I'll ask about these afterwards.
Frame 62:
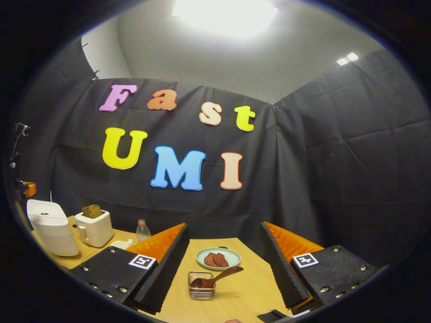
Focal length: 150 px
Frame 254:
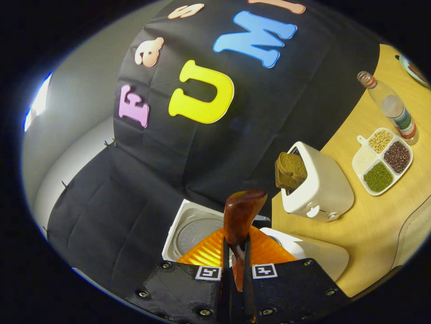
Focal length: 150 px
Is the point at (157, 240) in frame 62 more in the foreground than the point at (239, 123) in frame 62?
yes

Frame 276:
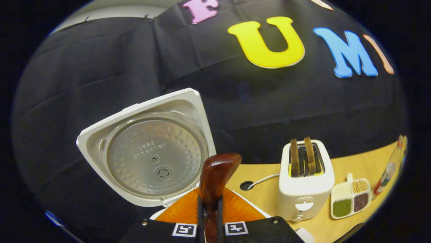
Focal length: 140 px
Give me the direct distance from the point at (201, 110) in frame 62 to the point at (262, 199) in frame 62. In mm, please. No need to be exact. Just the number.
942

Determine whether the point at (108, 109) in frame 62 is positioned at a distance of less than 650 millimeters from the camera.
no

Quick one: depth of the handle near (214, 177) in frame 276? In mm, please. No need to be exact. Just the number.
87

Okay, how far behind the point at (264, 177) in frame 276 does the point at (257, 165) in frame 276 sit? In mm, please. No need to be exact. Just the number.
89

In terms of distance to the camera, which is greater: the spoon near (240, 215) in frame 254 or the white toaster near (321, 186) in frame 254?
white toaster

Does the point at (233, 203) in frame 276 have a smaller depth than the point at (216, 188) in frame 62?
yes

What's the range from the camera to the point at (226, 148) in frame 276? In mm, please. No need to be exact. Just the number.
783

